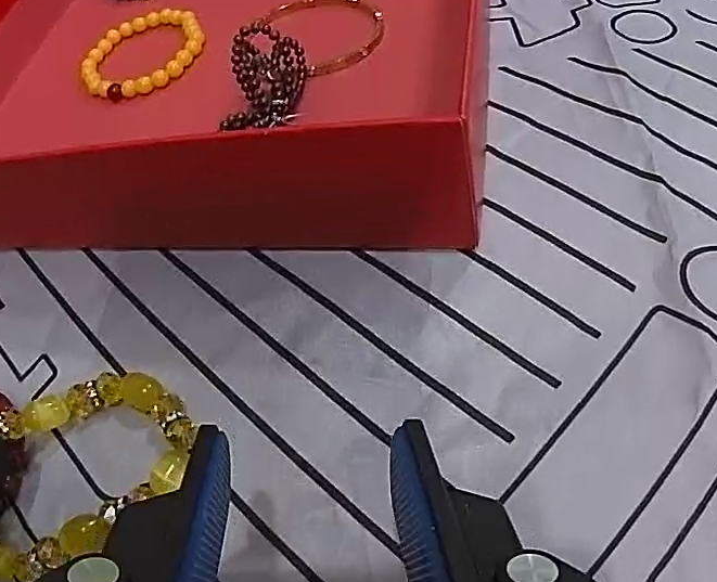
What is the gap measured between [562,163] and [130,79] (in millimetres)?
178

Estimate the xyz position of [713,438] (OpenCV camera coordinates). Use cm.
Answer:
(8.6, 3.6, 14.4)

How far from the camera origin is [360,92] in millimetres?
236

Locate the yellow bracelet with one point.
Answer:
(132, 410)

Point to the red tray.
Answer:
(187, 193)

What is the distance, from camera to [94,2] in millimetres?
328

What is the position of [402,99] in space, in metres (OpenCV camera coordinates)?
(0.016, -0.067, 0.229)

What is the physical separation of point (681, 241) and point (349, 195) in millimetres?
95

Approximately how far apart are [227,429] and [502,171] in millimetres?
112

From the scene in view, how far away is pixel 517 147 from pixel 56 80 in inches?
8.67

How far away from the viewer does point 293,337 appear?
185 mm

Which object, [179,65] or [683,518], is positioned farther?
[179,65]

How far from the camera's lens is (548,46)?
0.23m

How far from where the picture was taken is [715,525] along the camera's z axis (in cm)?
13.3

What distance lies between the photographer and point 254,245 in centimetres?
20.2

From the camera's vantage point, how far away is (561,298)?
0.572 feet

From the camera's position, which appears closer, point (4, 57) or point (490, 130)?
point (490, 130)

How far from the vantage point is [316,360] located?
17.9 cm

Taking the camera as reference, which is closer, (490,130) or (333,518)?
(333,518)
